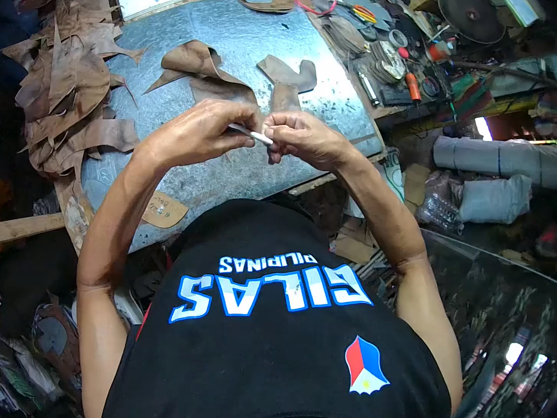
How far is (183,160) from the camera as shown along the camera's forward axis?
0.232 metres

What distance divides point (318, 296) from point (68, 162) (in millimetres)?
552

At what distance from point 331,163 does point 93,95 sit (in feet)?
1.671

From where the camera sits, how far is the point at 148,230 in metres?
0.456

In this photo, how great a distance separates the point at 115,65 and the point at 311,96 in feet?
1.734

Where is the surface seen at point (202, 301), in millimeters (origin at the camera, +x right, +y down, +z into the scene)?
(-82, 103, 237)

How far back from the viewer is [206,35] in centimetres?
48.1

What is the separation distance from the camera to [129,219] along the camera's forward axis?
23.9 centimetres

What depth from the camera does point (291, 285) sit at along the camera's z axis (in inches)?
10.21

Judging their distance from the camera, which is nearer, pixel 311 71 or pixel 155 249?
pixel 155 249

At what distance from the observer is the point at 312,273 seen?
10.79 inches

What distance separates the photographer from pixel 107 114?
0.408 m

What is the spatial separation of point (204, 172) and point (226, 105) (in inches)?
11.04

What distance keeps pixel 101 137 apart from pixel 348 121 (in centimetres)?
60.3

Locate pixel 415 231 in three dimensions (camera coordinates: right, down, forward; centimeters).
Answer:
(22.9, 3.6, 33.9)

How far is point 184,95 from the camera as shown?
1.549 feet

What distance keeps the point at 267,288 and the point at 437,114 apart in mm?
1500

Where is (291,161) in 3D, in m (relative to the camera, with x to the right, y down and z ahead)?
(0.031, -0.108, 0.539)

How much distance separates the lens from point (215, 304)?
231 millimetres
